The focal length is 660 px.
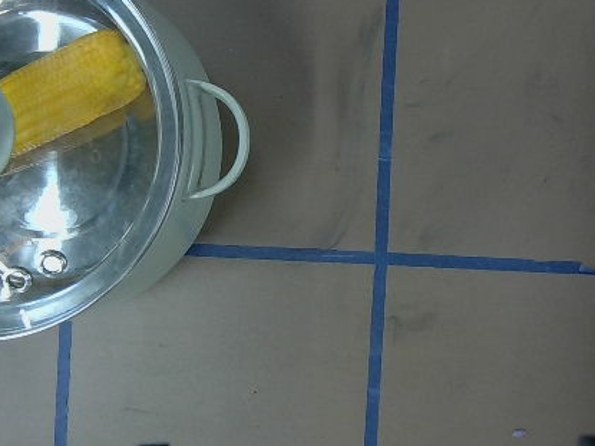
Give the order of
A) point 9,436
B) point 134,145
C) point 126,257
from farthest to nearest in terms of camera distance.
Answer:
point 9,436 > point 134,145 > point 126,257

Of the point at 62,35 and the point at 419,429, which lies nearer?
the point at 62,35

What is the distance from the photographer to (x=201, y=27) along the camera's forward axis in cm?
51.0

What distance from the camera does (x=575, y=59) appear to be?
1.613 feet

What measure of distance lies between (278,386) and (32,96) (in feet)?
0.896

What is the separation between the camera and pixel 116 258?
1.296ft

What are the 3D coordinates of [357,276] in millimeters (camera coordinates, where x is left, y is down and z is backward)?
(-46, 41, -509)

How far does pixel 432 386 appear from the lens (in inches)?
20.04

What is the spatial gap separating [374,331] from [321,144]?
5.91 inches

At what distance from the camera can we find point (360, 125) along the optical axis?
50.5 centimetres

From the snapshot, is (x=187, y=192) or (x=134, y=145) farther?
(x=134, y=145)

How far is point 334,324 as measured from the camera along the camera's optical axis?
51.2 cm

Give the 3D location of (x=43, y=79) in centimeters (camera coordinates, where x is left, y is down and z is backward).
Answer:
(16.1, -9.1, -42.6)

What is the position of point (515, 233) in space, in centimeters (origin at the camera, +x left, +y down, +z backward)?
(-16.6, 0.8, -50.0)

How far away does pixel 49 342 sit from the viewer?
52.8cm

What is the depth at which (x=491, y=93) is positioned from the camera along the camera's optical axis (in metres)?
0.497

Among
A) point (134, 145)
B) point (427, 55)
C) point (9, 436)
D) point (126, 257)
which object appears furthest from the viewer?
point (9, 436)

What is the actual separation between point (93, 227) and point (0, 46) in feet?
0.450

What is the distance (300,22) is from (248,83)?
0.062 meters

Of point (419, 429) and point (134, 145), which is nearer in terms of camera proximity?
point (134, 145)

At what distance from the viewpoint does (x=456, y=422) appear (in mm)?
509

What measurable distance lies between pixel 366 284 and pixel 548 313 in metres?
0.141

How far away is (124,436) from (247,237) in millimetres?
183
